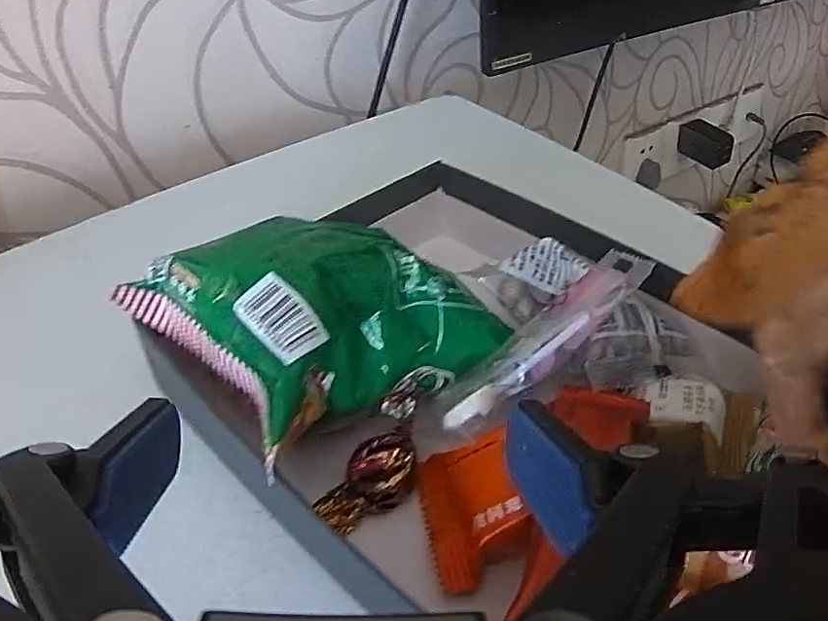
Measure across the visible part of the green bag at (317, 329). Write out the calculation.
Actual size ~ 7.4 cm
Endpoints: (267, 220), (356, 412)
Size in the image = sqrt((356 - 267)**2 + (412 - 220)**2) = 212 px
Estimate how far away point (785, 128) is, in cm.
105.5
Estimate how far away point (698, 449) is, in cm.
20.8
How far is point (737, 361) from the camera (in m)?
0.257
